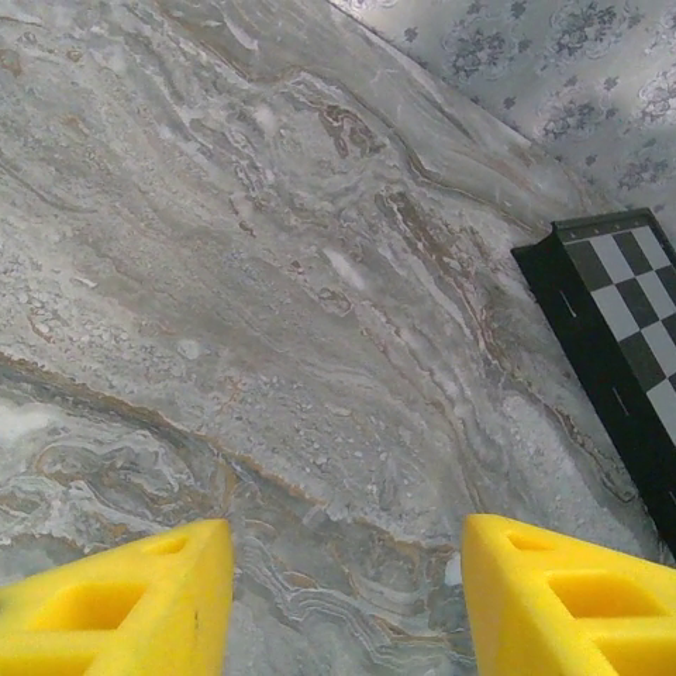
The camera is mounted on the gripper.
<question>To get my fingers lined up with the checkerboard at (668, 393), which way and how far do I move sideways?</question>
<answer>Around 236mm right.</answer>
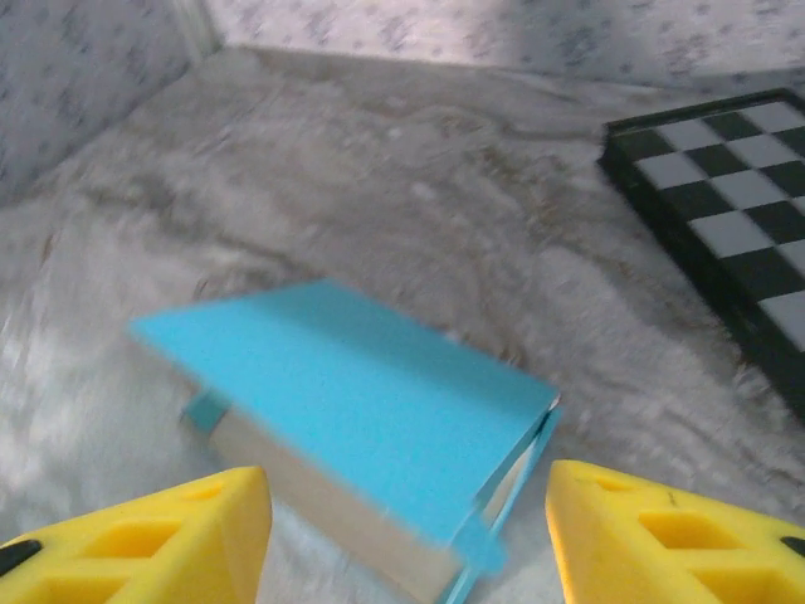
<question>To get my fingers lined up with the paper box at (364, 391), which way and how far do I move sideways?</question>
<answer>Around 21mm left.</answer>
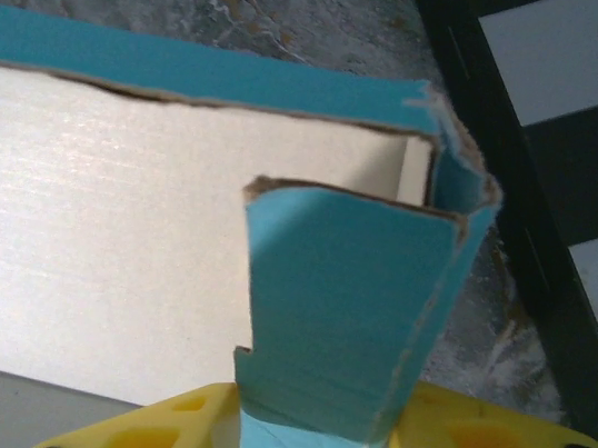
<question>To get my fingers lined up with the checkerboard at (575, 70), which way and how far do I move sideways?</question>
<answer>Around 85mm right.</answer>
